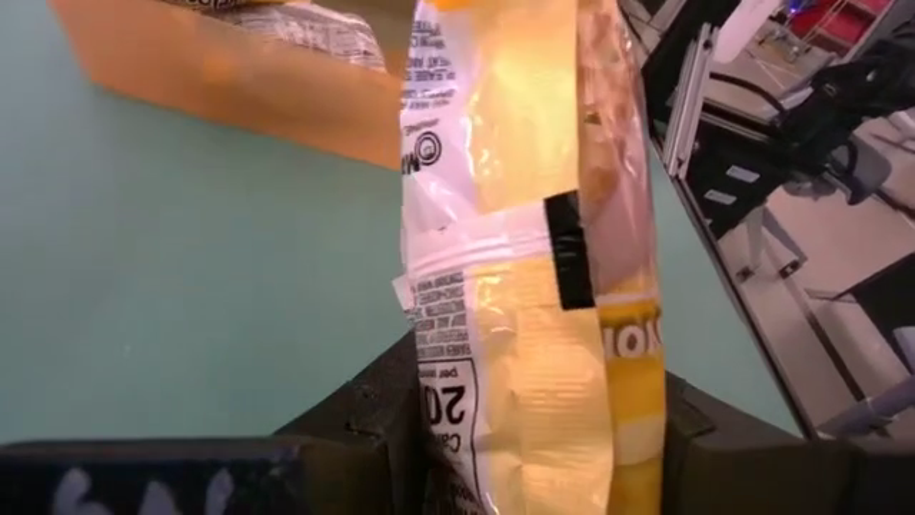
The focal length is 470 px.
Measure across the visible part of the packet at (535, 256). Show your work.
True size ~ 3.8 cm
Edge pixels: (405, 262), (654, 252)
Size in pixels = sqrt((654 - 405)**2 + (262 - 252)**2) = 249 px
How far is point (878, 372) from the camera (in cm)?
175.8
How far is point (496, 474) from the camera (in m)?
0.07
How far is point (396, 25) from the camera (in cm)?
39.8
